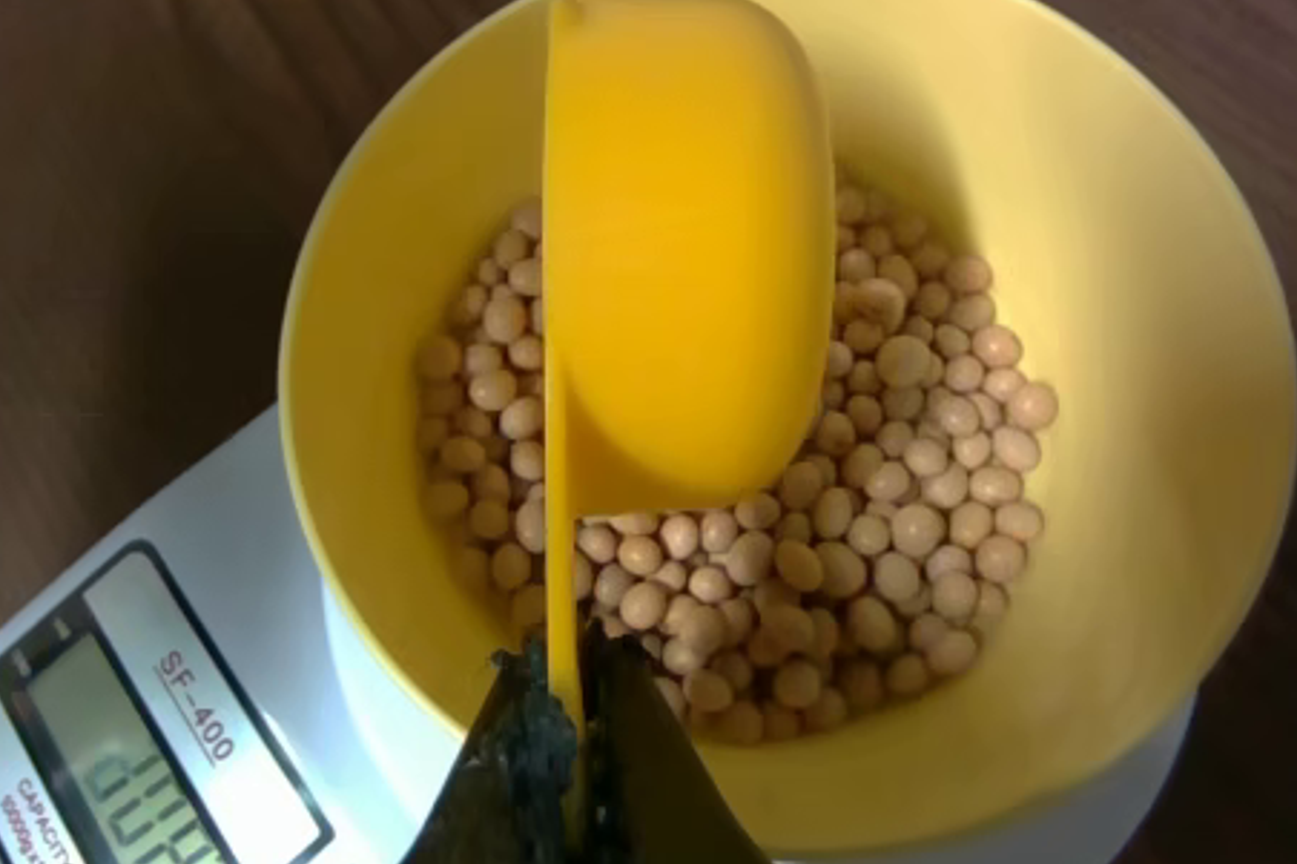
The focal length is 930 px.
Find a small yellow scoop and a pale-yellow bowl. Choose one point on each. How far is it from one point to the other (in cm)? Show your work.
Small yellow scoop: at (684, 150), depth ≈ 8.7 cm
Pale-yellow bowl: at (1008, 127), depth ≈ 13.1 cm
Offset across the image ≈ 5.4 cm
Depth offset = 13.1 - 8.7 = 4.4 cm
Straight-line distance = sqrt(offset across the image^2 + depth offset^2) = sqrt(5.4^2 + 4.4^2) = 7.0 cm
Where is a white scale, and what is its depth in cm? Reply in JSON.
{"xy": [187, 759], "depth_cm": 16.7}
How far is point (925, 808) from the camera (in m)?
0.099
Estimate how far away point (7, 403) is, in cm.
21.8
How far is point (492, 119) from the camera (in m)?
0.143
